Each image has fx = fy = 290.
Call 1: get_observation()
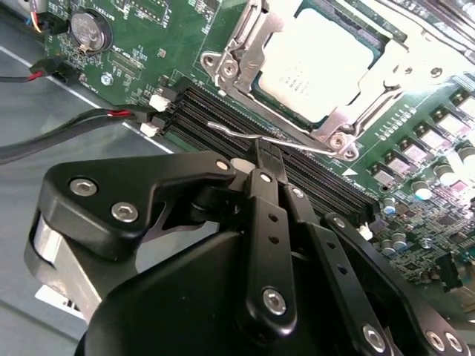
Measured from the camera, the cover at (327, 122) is 6.0in away.
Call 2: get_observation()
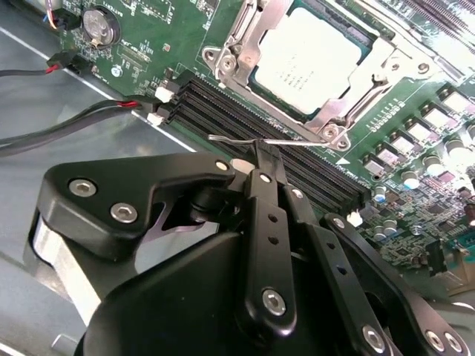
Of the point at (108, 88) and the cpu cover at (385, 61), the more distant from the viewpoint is the point at (108, 88).
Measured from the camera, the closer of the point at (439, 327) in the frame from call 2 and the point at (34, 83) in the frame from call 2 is the point at (439, 327) in the frame from call 2.
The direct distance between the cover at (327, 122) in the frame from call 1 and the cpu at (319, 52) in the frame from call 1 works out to 1.4in.
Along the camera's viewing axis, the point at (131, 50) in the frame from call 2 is 7.2in out.
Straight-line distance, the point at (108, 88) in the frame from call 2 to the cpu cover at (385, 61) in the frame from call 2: 6.9in.
